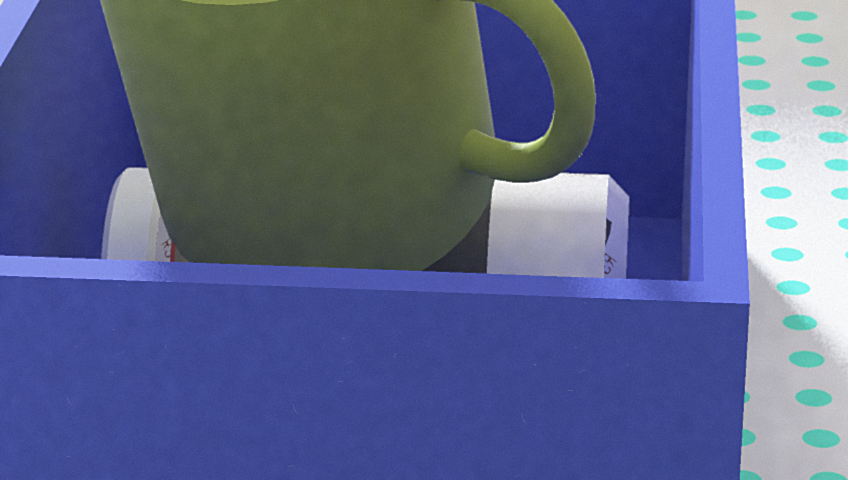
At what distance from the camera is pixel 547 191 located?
76.6 cm

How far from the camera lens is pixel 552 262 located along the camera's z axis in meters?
0.752

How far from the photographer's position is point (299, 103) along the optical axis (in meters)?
0.642

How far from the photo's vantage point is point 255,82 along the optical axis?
63.7cm

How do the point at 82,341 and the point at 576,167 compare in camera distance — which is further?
the point at 576,167

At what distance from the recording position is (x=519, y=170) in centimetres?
67.6

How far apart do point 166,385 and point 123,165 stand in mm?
285

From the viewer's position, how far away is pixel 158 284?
1.972ft

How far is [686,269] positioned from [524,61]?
117mm

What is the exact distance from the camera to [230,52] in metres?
0.631

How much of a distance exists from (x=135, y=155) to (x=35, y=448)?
0.297 meters

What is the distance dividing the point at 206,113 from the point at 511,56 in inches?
9.78

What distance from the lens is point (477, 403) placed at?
60.7 cm

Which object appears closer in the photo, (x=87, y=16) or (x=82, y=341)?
(x=82, y=341)

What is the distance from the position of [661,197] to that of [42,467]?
1.076ft

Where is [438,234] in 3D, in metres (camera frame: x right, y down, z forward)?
(0.004, -0.001, 0.691)

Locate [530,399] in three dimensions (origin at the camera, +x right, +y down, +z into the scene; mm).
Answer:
(23, 35, 606)

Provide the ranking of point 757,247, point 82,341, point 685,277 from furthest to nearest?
point 757,247, point 685,277, point 82,341

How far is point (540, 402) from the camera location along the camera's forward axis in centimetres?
60.6

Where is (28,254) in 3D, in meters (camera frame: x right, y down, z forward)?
(-0.108, 0.004, 0.754)

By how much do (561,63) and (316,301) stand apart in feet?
0.289

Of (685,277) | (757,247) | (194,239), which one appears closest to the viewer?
(194,239)
